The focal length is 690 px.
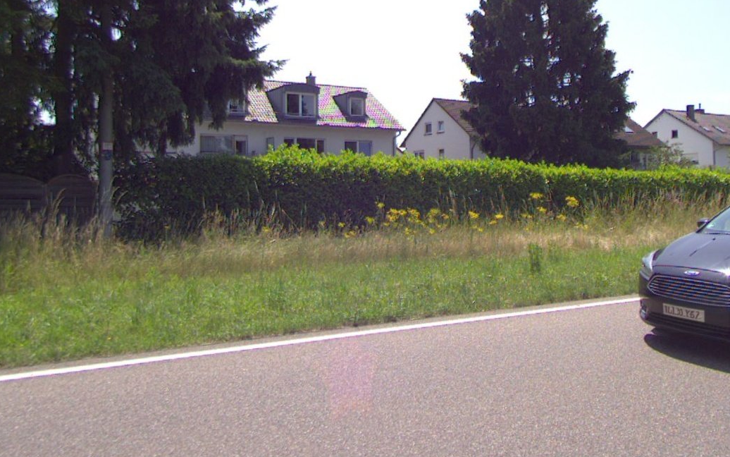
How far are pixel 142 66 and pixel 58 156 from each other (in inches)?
144

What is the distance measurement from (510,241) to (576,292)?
4.74 meters

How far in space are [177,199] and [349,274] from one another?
8348mm

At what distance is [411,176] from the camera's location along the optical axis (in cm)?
2028

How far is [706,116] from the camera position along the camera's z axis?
247 feet

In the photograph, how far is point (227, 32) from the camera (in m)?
18.5

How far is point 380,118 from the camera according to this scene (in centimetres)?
5165

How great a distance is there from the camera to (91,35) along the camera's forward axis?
14.9m

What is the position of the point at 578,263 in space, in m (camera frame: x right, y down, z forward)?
(3.41, 0.53, 11.11)

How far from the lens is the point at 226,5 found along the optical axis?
15015 mm

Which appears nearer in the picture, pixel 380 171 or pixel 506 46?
pixel 380 171

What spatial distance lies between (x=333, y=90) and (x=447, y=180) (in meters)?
33.7

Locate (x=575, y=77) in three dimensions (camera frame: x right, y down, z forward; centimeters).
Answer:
(1124, -772, 3633)

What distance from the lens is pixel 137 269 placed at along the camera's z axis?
986 cm

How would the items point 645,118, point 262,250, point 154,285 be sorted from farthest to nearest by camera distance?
point 645,118 > point 262,250 > point 154,285

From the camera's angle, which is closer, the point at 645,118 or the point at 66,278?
the point at 66,278

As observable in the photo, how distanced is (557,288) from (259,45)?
507 inches

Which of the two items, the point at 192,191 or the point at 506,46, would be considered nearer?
the point at 192,191

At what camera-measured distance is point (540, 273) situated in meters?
9.48

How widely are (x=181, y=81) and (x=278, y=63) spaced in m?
2.41

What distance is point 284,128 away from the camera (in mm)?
48267

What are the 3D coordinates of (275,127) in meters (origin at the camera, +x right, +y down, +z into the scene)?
(-6.20, -6.76, 47.96)

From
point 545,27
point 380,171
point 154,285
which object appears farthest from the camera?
point 545,27
